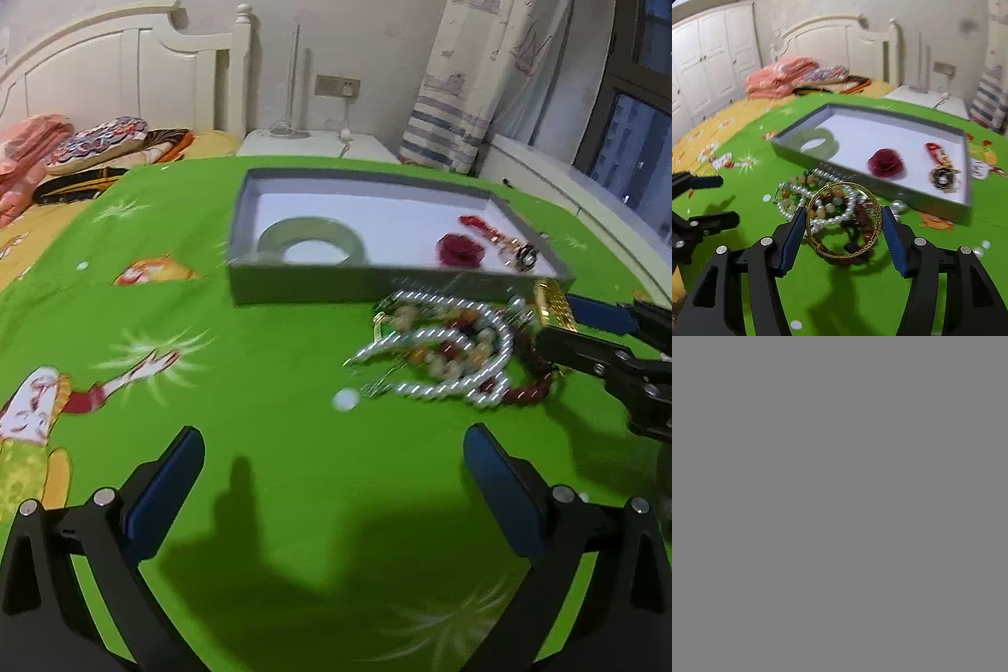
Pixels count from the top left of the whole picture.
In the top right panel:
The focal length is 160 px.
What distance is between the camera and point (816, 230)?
0.149 m

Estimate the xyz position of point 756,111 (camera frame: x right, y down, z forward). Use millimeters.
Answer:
(-623, -420, 1035)

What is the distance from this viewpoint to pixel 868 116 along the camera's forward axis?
0.312 metres

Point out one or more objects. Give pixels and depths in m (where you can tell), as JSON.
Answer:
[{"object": "grey tray", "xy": [801, 158], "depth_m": 0.220}, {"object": "pale green jade bangle", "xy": [817, 143]}, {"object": "dark red flower", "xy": [885, 163], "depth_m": 0.192}, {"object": "wardrobe", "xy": [695, 66]}, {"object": "thin gold bangle", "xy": [843, 255]}]

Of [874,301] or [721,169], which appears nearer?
[874,301]

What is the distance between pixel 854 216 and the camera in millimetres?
157

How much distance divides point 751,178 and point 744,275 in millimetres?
156

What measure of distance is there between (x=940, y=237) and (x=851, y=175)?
0.122 meters

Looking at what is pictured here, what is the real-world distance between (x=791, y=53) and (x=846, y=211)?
1946mm

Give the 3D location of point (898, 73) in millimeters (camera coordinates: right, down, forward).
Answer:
(453, -745, 1042)

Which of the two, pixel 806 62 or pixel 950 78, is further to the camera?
pixel 806 62

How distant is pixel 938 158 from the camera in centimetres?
20.2

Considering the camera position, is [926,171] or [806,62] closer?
[926,171]

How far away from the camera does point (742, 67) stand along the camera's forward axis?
5.352ft

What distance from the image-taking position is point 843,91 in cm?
97.7

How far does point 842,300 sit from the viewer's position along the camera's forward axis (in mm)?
104

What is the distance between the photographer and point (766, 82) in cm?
117.4

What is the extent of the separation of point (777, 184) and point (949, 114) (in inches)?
34.70
